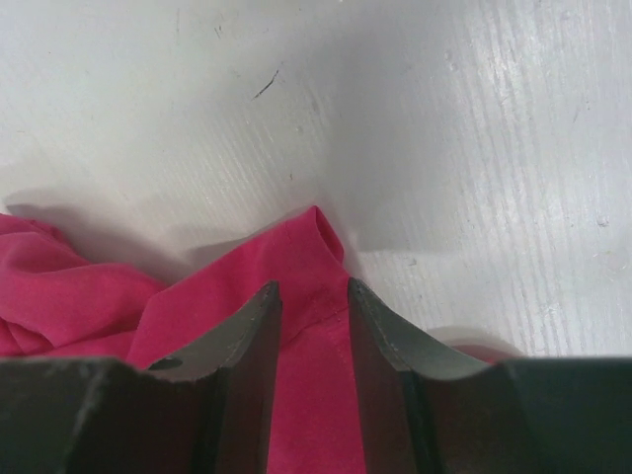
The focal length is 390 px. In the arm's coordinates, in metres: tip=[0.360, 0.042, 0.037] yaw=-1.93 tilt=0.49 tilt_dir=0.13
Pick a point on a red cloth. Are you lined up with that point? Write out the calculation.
Red cloth: at (66, 305)
Spot straight below the gripper: (321, 266)
Gap right in the picture: about -0.112 m
Gap up in the picture: about -0.024 m
Picture right, in the arm's axes = (cos(yaw), sin(yaw)) = (cos(-1.93), sin(-1.93)) = (-0.352, -0.936)
Picture up, in the arm's axes = (-sin(yaw), cos(yaw)) = (0.936, -0.352)
Move = gap right * picture right + gap up * picture up = -0.112 * (-0.352, -0.936) + (-0.024) * (0.936, -0.352) = (0.017, 0.113) m
New position = tip + move = (0.360, 0.042) + (0.017, 0.113) = (0.377, 0.155) m
Length of the move = sqrt(0.017^2 + 0.113^2) = 0.114 m
Lined up (within 0.02 m)? 0.114 >= 0.02, so no
